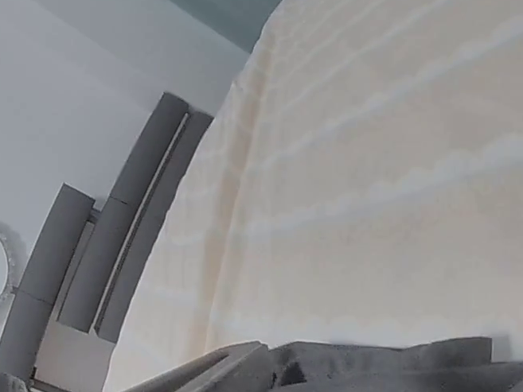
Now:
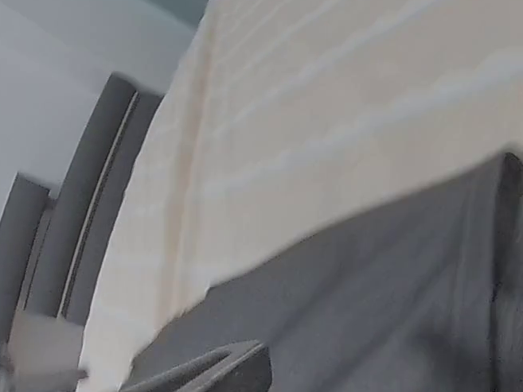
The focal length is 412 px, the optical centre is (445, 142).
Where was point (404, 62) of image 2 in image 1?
[501, 96]
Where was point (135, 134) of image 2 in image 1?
[182, 155]
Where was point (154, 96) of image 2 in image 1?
[204, 118]
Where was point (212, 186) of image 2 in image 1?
[257, 223]
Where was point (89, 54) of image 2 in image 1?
[142, 72]
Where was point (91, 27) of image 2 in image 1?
[147, 46]
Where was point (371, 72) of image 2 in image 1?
[456, 106]
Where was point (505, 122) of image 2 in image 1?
out of view
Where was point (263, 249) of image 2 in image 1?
[313, 308]
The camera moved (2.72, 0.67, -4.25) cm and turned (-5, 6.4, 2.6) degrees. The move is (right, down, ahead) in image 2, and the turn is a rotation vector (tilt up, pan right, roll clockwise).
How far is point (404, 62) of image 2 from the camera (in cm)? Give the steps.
Match in image 1: (501, 96)
Lens distortion: small
Corrected for the turn = (501, 96) rotated by (5, -6.4, -2.6) degrees = (452, 58)
Disparity in x = 452 - 404 = 48 px
Pixels from centre = 452 - 445 = 7 px
Depth = (focal length * move right - pixels from centre * move ahead) / disparity = (412 * 2.72 - 7 * (-4.25)) / 48 = (1120.64 - (-29.75)) / 48 = 1150.39 / 48 = 24.0 cm
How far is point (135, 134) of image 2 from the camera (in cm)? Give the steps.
Match in image 1: (182, 155)
Lens distortion: too large to triangulate
Estimated depth ~ 172.5 cm
